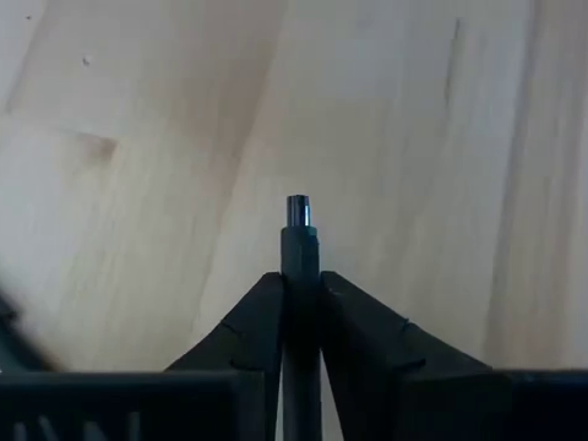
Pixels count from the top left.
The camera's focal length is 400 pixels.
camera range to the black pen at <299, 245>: 108 mm
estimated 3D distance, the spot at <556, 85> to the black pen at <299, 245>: 140 mm
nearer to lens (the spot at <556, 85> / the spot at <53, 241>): the spot at <53, 241>
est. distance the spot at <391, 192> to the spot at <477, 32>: 84 mm
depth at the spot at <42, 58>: 154 mm
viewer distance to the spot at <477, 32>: 176 mm
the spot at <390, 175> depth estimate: 157 mm
